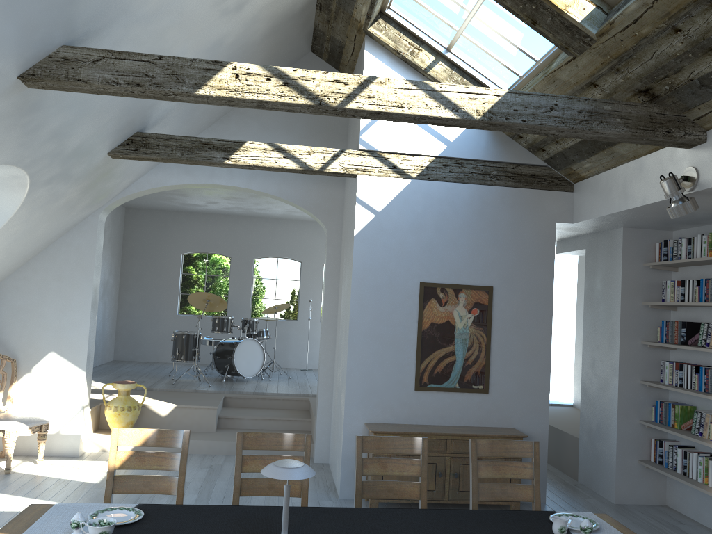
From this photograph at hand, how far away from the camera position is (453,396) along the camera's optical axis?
599 cm

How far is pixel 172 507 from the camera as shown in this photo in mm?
3158

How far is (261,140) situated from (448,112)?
3.55 m

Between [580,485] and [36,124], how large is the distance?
247 inches

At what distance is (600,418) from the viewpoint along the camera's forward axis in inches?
256

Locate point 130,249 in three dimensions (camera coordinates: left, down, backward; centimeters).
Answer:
(436, -34, -1192)

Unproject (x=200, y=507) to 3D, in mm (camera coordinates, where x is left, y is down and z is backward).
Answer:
(799, 1239, -3172)

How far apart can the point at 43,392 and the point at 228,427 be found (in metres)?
2.24

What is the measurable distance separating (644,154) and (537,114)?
1.42 metres

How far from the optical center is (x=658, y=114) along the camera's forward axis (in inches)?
168

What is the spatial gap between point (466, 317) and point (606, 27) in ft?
9.66

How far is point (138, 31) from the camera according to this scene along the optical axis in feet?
14.0

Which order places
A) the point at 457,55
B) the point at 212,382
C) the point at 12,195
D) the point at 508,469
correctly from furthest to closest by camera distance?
the point at 212,382 > the point at 457,55 > the point at 12,195 > the point at 508,469

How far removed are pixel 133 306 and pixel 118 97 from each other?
7.64 metres

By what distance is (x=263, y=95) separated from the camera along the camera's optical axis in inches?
155

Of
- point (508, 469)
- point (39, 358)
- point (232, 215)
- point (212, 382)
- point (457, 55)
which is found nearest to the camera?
point (508, 469)

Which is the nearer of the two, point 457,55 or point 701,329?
point 701,329

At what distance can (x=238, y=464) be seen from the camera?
12.4 ft

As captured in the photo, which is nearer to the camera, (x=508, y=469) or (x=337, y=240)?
(x=508, y=469)

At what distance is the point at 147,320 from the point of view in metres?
11.9

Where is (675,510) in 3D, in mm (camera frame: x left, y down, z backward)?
(-3120, 2380, -6022)

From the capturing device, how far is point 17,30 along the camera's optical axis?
3408 mm

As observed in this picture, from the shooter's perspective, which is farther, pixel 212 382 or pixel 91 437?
pixel 212 382
